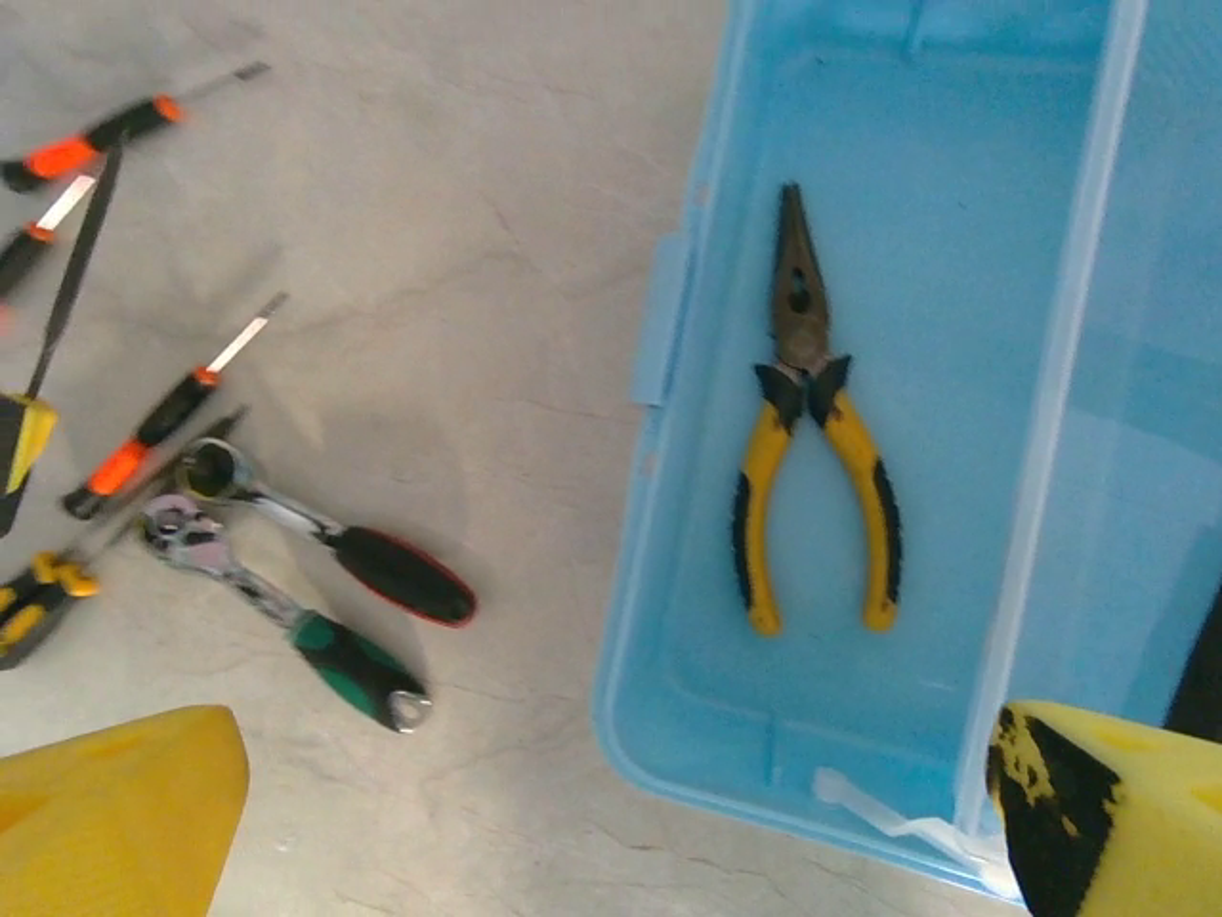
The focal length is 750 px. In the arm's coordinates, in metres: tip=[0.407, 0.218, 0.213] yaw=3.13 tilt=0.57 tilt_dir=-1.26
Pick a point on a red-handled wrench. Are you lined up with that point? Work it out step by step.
Red-handled wrench: at (365, 558)
Spot straight below the gripper: (715, 596)
Error right in the picture ≈ -0.139 m
Error up in the picture ≈ 0.014 m
Picture right, in the arm's axes = (cos(yaw), sin(yaw)) = (cos(3.13), sin(3.13)) = (-1.000, 0.012)
Picture up, in the arm's axes = (-sin(yaw), cos(yaw)) = (-0.012, -1.000)
Move = error right × picture right + error up × picture up = -0.139 × (-1.000, 0.012) + 0.014 × (-0.012, -1.000) = (0.139, -0.016) m
Goal = tip + move = (0.407, 0.218) + (0.139, -0.016) = (0.546, 0.202) m
Length of the move = √(0.139² + (-0.016)²) = 0.140 m
Lined up (within 0.02 m)? 0.140 ≥ 0.02, so no
